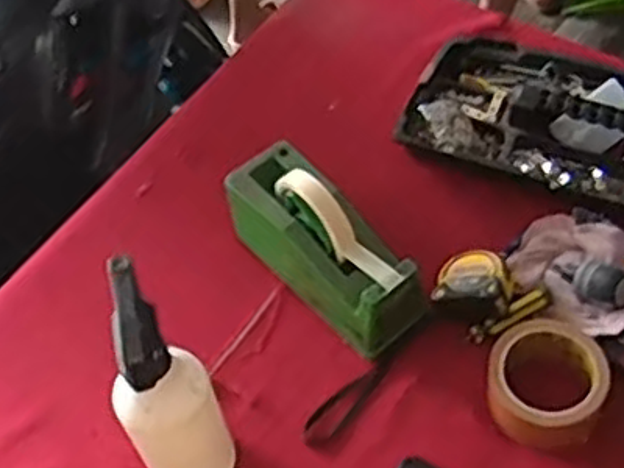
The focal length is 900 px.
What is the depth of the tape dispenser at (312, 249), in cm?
82.8
